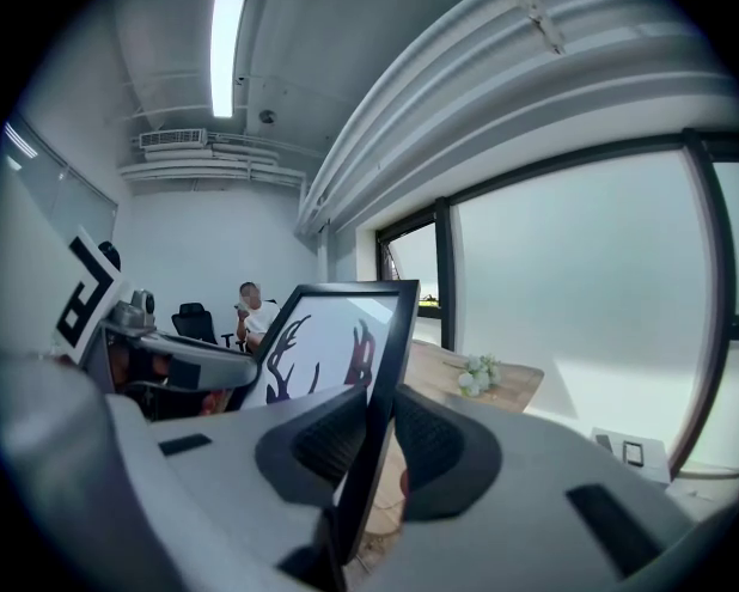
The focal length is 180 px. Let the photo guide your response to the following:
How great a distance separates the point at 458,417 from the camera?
0.060 m

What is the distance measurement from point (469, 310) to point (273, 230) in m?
2.693

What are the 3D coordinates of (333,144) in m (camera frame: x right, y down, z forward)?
(-0.558, -2.227, 2.169)

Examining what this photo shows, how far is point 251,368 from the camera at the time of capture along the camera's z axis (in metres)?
0.125

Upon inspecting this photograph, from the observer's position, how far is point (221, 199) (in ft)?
6.720

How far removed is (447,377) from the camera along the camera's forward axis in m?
0.619

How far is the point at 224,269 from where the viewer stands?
210.6 centimetres

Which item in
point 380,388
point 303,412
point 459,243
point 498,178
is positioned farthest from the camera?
point 459,243

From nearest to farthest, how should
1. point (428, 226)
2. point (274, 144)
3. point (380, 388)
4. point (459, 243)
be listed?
1. point (380, 388)
2. point (459, 243)
3. point (428, 226)
4. point (274, 144)

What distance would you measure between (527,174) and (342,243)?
202.7cm

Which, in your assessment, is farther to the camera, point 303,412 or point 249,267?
point 249,267

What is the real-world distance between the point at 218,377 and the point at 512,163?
53.56 inches

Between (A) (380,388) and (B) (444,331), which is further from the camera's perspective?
(B) (444,331)

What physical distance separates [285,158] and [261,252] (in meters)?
1.440

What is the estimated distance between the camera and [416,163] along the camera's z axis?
1.087 metres

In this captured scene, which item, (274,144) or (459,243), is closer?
(459,243)

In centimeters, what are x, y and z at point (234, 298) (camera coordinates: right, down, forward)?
(-184.7, 3.4, 217.1)

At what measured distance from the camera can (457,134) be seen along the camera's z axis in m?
0.775

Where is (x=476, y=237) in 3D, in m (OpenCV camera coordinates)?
(0.750, -0.415, 1.117)

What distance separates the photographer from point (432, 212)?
136.4 centimetres

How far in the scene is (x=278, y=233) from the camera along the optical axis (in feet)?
8.042

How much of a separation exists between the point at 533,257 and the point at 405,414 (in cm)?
119.2

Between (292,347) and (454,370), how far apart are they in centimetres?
71.5
